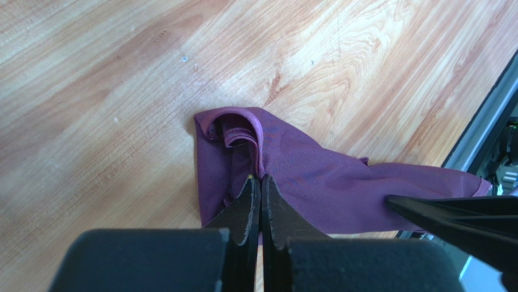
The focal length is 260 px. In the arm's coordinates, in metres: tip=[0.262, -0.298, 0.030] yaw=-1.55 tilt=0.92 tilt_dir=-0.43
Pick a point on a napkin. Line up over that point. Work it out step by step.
Napkin: at (316, 176)
Where the gripper would land: (243, 175)
Error right in the picture ≈ 0.049 m
Error up in the picture ≈ -0.003 m
Picture right, in the arm's axes = (cos(yaw), sin(yaw)) = (cos(-1.55), sin(-1.55)) = (0.021, -1.000)
Picture up, in the arm's axes = (-sin(yaw), cos(yaw)) = (1.000, 0.021)
Move = error right · picture right + error up · picture up = 0.049 · (0.021, -1.000) + (-0.003) · (1.000, 0.021) = (-0.002, -0.049) m
Target = tip + move = (0.262, -0.298) + (-0.002, -0.049) = (0.260, -0.347) m
Length of the move = √((-0.002)² + (-0.049)²) = 0.049 m
Already lined up (within 0.02 m)? 0.049 ≥ 0.02, so no
